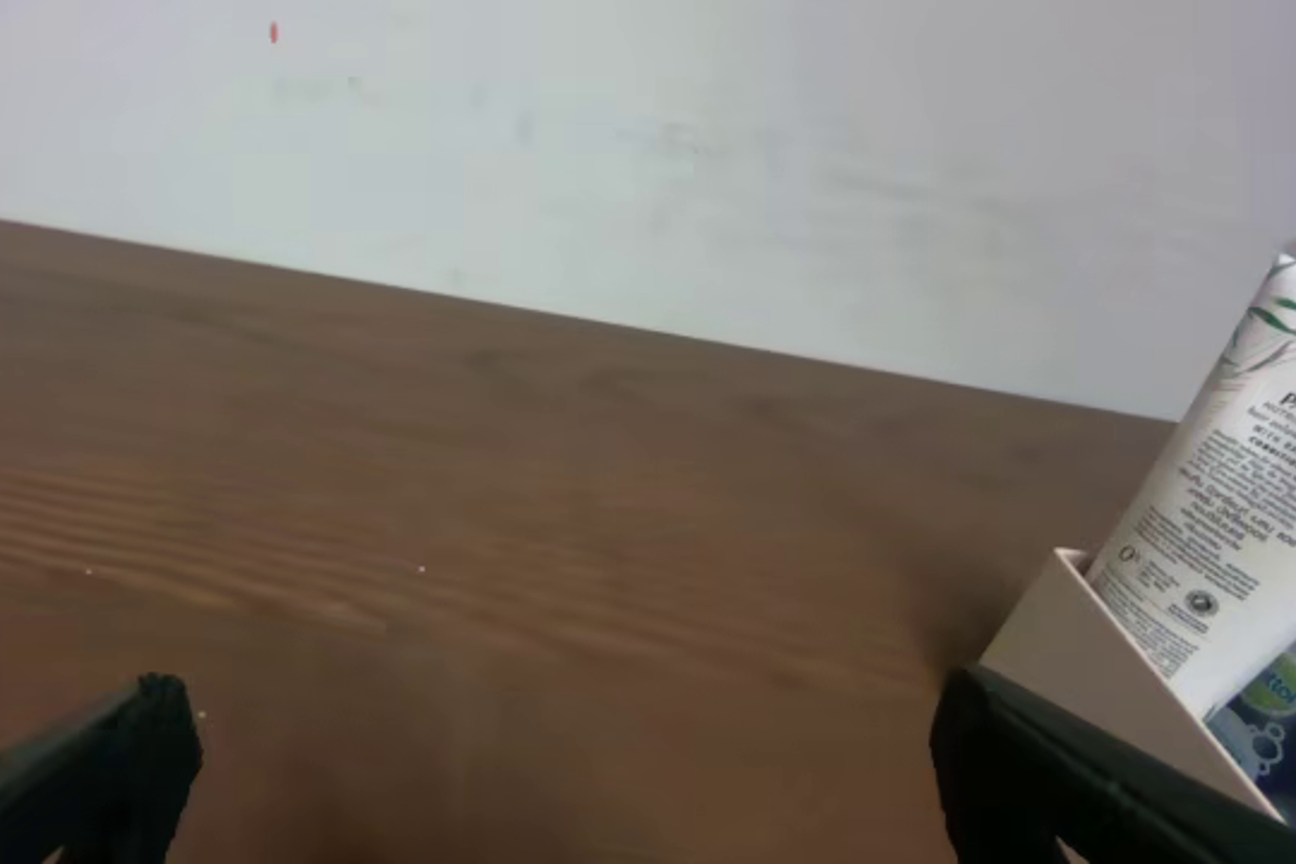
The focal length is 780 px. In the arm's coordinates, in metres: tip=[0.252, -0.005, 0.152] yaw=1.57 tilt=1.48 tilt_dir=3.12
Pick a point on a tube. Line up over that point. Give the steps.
Tube: at (1227, 514)
Going straight down, the gripper lands: below the picture
Offset right in the picture ≈ 0.214 m
Offset up in the picture ≈ 0.121 m
Picture right, in the arm's axes = (cos(yaw), sin(yaw)) = (cos(1.57), sin(1.57)) = (0.001, 1.000)
Picture up, in the arm's axes = (-sin(yaw), cos(yaw)) = (-1.000, 0.001)
Move = offset right × picture right + offset up × picture up = 0.214 × (0.001, 1.000) + 0.121 × (-1.000, 0.001) = (-0.121, 0.214) m
New position = tip + move = (0.252, -0.005) + (-0.121, 0.214) = (0.131, 0.209) m
Distance to move = √((-0.121)² + 0.214²) = 0.246 m
Lined up already (within 0.02 m)? 0.246 ≥ 0.02, so no
